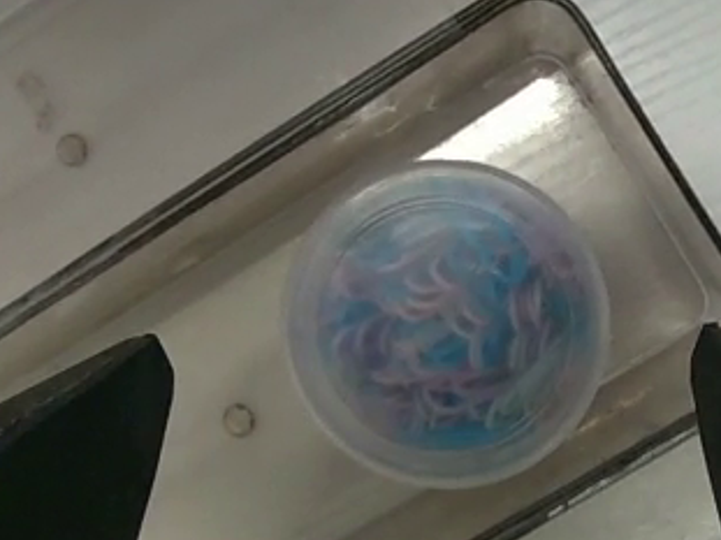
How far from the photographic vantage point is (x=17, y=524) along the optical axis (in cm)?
10.5

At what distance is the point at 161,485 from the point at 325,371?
8.3cm

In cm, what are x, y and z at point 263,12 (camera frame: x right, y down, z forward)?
(-2.3, -6.2, 22.1)

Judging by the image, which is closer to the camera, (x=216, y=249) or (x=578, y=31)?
(x=578, y=31)

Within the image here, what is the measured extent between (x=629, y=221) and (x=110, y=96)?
0.13 meters

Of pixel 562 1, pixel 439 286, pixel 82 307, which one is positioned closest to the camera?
pixel 439 286

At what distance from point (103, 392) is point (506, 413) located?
72mm

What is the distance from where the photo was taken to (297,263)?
0.17 metres

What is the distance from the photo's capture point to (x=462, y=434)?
0.17 meters

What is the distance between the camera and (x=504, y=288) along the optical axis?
162 millimetres

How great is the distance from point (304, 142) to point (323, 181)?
0.02m

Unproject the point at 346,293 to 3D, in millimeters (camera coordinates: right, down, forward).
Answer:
(-2, 4, 169)

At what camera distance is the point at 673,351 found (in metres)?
0.21

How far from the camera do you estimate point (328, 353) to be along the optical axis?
17.0cm

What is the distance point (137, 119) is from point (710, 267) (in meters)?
0.14

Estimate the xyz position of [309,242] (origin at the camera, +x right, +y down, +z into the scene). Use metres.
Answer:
(-0.009, -0.005, 0.172)

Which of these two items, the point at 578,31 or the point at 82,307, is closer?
the point at 578,31

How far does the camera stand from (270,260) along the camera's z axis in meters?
0.23

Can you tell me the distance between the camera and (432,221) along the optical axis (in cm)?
16.4

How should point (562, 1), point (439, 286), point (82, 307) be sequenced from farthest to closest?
point (82, 307) > point (562, 1) > point (439, 286)

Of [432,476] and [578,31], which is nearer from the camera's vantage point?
[432,476]

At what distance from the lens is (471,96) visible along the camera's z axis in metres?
0.21
